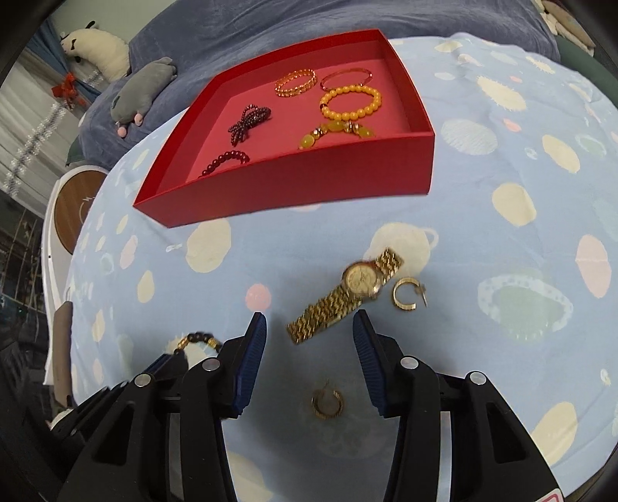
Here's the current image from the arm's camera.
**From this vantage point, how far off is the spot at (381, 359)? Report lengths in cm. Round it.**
8cm from the camera.

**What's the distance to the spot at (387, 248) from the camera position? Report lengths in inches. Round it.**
The depth is 5in.

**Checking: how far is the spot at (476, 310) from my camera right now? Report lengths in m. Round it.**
0.10m, roughly.

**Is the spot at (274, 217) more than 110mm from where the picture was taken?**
Yes

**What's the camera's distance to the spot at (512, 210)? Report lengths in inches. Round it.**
Its depth is about 4in.

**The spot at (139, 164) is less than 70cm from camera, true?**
Yes

